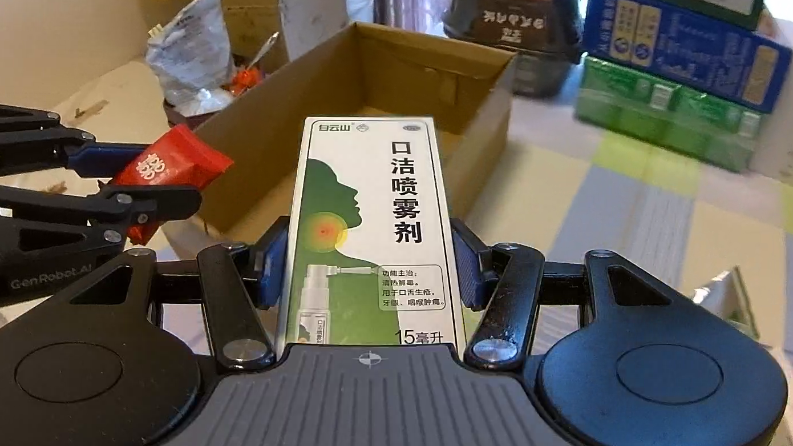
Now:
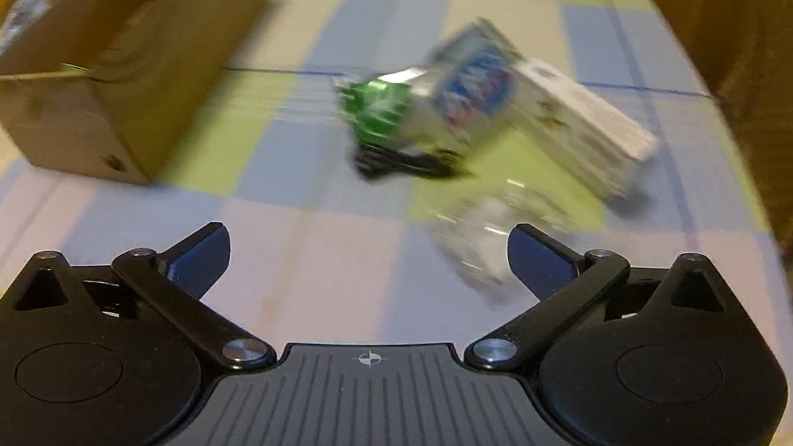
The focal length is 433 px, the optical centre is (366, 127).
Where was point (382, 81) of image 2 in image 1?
hidden
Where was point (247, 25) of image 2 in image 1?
[484, 180]
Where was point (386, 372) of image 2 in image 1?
on the gripper
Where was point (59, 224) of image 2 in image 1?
hidden
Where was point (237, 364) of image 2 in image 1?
on the gripper
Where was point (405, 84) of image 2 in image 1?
hidden
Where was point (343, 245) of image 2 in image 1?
out of view
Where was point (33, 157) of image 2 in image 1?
hidden
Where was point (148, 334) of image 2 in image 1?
on the gripper
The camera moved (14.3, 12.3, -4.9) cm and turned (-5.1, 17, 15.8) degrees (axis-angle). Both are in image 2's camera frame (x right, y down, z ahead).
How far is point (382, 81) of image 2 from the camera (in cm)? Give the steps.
Same point in image 1: hidden, so can't triangulate
Estimated depth: about 35.1 cm
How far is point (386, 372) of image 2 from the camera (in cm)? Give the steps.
Same point in image 1: it moves with the camera, so can't triangulate
Estimated depth: about 5.4 cm
